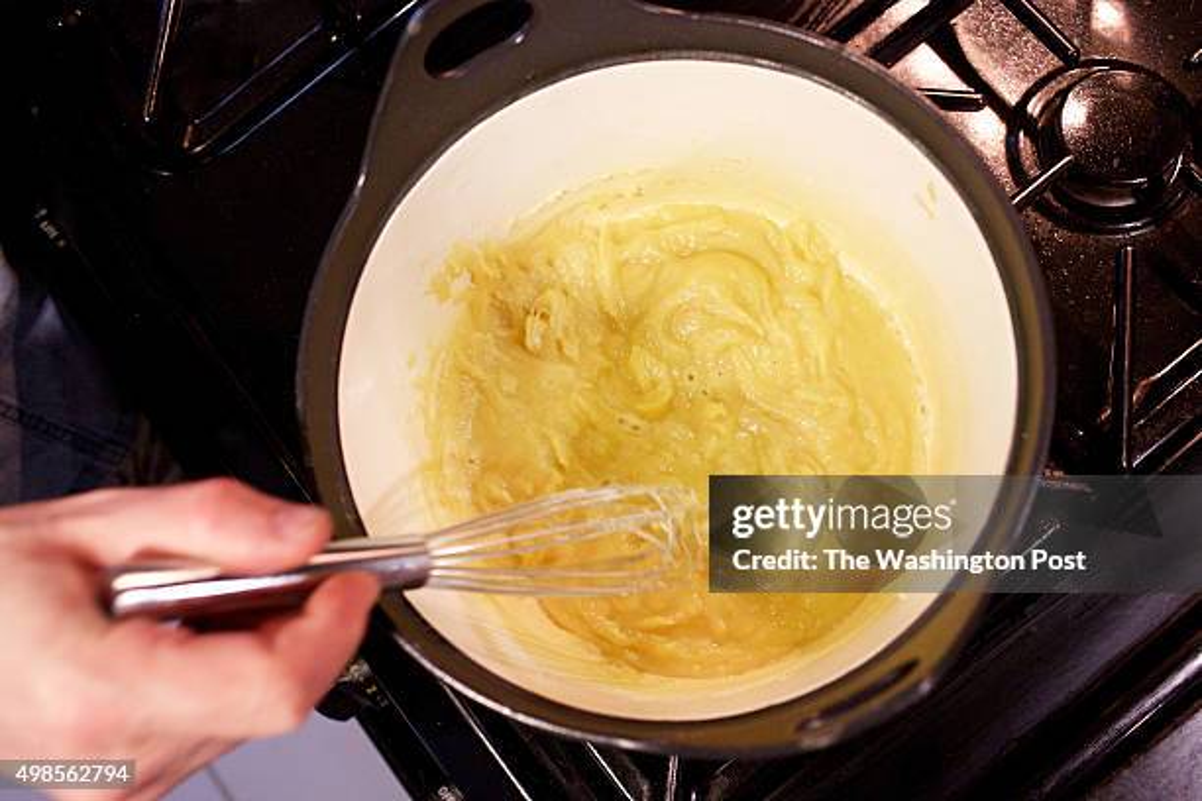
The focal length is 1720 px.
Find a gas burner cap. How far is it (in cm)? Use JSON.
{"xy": [1114, 140], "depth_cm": 76.2}
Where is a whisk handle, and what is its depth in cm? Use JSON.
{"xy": [264, 587], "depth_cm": 57.5}
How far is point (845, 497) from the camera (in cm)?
72.9
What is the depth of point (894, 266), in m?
0.736
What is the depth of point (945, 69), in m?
0.789
